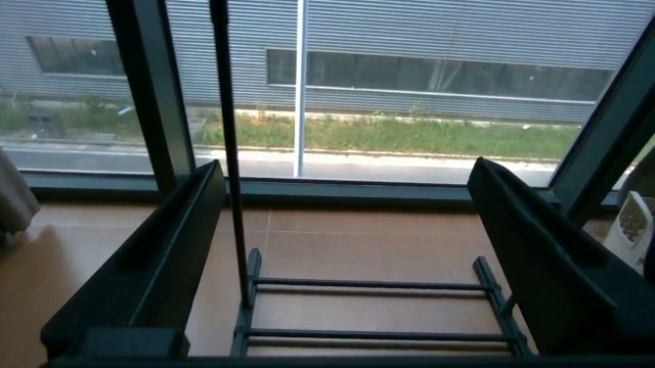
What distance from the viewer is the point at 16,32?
3.380 feet

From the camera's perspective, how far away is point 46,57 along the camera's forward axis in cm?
108.0

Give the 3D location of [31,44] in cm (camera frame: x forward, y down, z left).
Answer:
(105.4, -44.4, 92.8)

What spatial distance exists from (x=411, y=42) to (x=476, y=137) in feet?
1.527

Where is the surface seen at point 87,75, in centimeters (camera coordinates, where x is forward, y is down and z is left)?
(111.7, -36.9, 79.7)

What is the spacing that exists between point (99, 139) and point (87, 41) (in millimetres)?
363

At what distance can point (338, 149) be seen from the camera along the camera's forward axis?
1.311 metres

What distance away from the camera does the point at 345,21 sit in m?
1.040

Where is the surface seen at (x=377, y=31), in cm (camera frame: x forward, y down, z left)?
(106.4, -49.0, -16.9)

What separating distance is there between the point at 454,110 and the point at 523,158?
389 millimetres

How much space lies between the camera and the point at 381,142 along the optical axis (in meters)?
1.299

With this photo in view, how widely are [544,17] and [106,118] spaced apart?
1.524m

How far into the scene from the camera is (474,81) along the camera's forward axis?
3.837ft

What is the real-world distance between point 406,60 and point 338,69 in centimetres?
23.2

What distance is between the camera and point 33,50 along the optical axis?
1065 millimetres

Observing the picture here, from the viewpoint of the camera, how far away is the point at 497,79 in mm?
1167

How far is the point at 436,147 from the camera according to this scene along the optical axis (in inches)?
51.87

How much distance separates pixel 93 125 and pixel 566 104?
1747 mm
